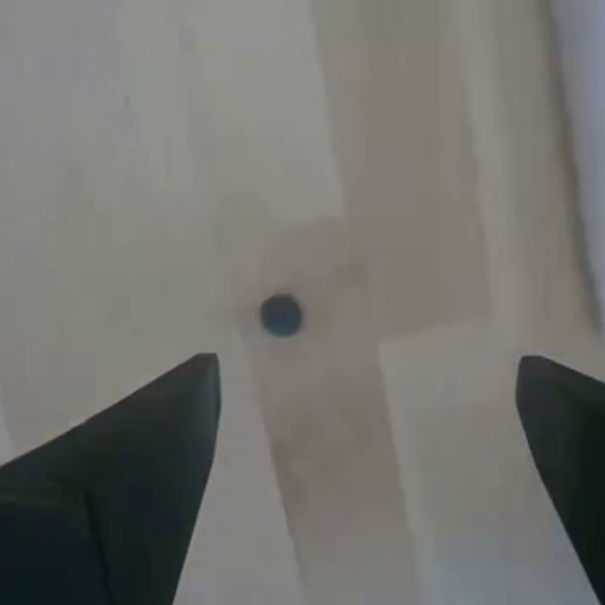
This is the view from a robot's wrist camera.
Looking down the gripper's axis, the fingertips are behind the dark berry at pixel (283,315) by 9.1 cm.
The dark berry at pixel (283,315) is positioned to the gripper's left.
